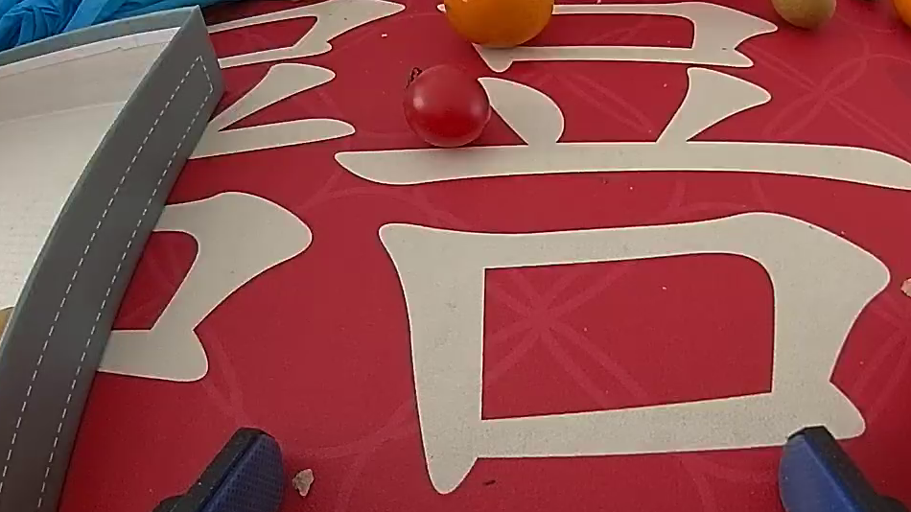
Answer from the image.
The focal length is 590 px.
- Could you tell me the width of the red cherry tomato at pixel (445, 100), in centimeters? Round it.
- Around 2 centimeters across.
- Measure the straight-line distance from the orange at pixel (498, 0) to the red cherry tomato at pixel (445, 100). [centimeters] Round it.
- I get 5 centimeters.
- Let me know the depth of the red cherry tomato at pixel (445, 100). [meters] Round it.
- 0.15 meters or so.
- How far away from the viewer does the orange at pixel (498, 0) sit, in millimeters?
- 174 millimeters.
